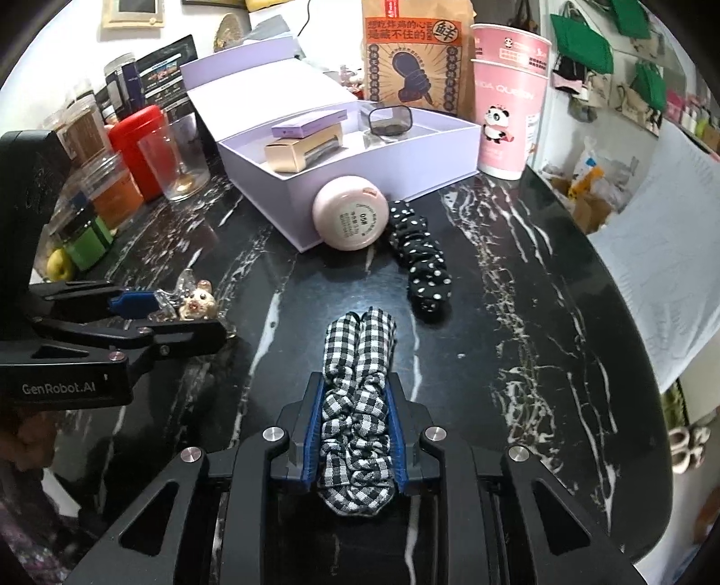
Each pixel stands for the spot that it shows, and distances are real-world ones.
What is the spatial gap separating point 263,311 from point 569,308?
0.202m

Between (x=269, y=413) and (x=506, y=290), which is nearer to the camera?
(x=269, y=413)

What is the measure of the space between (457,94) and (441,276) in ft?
0.964

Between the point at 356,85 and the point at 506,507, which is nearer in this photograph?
the point at 506,507

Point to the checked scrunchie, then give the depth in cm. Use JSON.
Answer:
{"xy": [357, 405], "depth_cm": 9.5}

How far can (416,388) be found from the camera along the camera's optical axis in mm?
128

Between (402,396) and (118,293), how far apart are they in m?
0.178

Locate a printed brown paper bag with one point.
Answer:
(414, 59)

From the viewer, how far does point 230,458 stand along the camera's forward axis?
0.223ft

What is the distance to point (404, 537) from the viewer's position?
84mm

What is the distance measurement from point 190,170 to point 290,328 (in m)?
0.291

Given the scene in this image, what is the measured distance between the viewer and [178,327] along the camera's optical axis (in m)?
0.113

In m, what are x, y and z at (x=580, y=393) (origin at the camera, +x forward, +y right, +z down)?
(0.110, 0.125, 0.048)

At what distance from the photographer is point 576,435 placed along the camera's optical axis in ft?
0.316

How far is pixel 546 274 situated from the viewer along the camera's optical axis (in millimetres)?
164

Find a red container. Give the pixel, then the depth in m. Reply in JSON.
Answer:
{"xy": [141, 149], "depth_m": 0.232}

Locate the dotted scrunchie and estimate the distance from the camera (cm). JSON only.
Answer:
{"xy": [420, 261], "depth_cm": 15.0}

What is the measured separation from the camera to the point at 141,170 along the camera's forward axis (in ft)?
0.957

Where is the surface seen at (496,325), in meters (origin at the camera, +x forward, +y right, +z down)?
(0.144, 0.081, 0.011)

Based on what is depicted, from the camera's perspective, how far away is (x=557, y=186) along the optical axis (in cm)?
148.1

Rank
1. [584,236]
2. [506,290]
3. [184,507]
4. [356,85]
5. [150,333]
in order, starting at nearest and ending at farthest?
[184,507]
[150,333]
[506,290]
[584,236]
[356,85]
